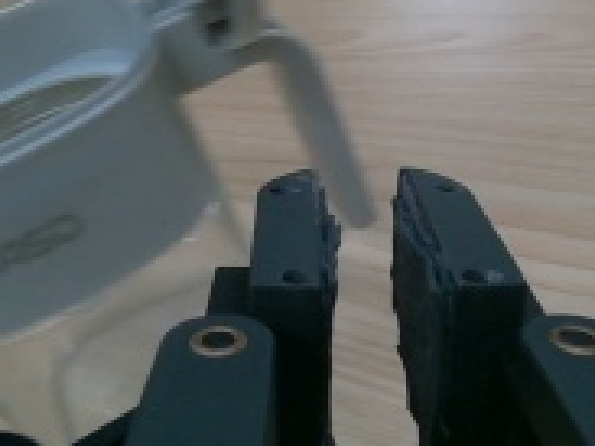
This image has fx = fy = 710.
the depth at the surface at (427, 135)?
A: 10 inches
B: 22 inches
A
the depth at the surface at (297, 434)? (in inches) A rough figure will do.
3 inches
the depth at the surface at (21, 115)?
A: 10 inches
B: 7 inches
B
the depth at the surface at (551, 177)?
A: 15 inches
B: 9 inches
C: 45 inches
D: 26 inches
B
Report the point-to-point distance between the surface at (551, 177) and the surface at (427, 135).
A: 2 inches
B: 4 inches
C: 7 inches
A
